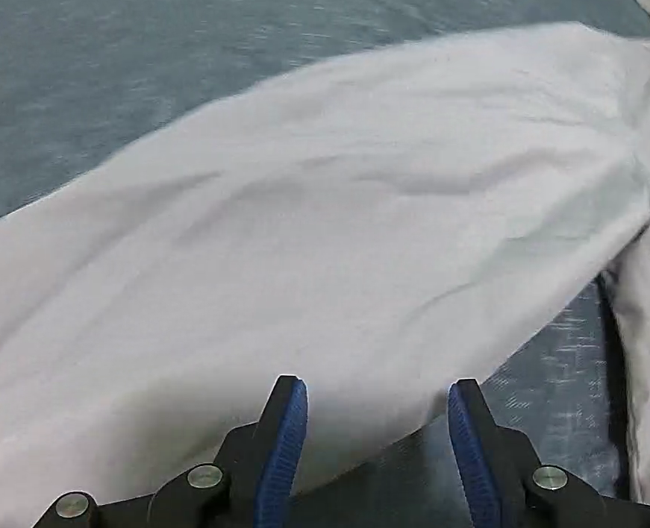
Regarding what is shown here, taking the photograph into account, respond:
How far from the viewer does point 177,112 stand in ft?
0.712

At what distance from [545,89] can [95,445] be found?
0.289m

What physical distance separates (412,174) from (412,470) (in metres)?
0.121

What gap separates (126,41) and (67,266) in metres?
0.150

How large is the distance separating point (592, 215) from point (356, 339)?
0.134 metres

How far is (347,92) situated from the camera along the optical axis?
7.98 inches

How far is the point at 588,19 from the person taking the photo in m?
0.353

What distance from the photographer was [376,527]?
0.150 metres

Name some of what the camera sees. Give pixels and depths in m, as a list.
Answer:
- blue bed cover (75, 19): 0.239 m

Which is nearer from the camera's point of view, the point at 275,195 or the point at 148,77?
the point at 275,195

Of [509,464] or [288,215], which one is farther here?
[288,215]

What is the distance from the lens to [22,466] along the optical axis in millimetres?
127

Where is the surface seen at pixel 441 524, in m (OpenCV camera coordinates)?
(0.042, 0.100, 0.153)

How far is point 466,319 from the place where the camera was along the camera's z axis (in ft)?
0.556

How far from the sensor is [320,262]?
0.576ft

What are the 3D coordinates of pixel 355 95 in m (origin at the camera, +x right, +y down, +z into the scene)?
(0.013, -0.077, 0.203)

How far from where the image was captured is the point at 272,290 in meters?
0.170
